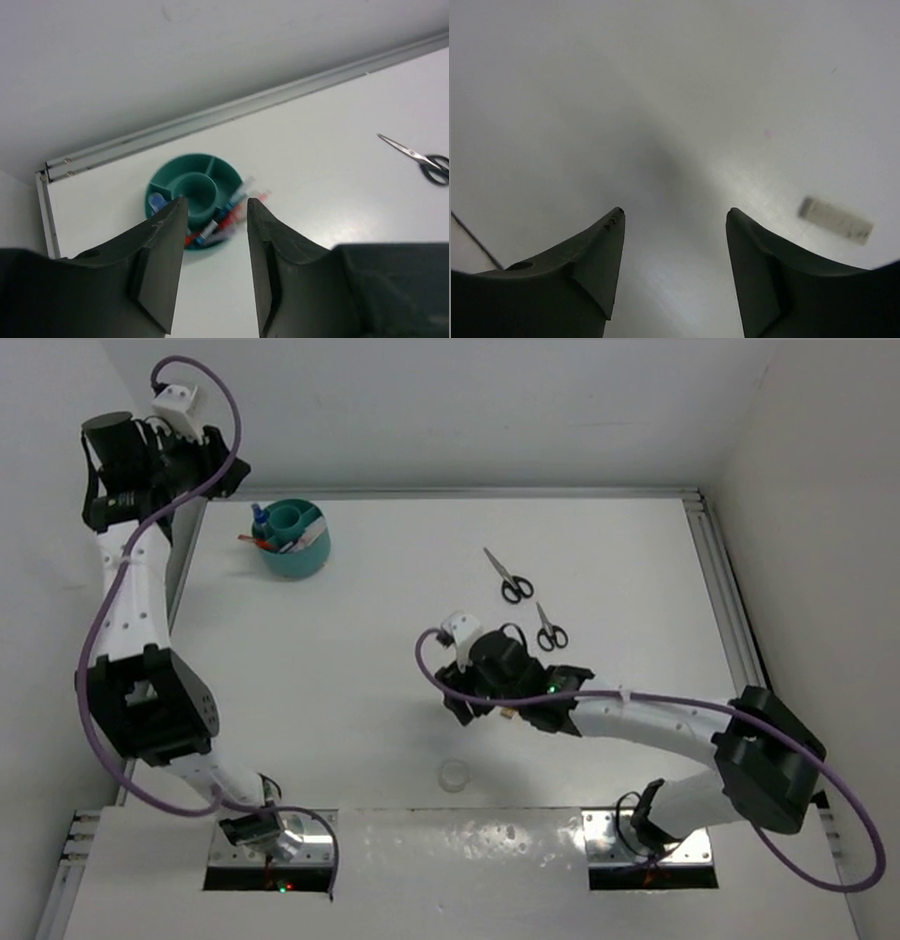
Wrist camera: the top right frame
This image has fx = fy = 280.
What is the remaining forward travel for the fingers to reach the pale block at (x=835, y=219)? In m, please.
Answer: 0.039 meters
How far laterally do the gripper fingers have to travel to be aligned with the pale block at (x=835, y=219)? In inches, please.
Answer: right by 5.2 inches
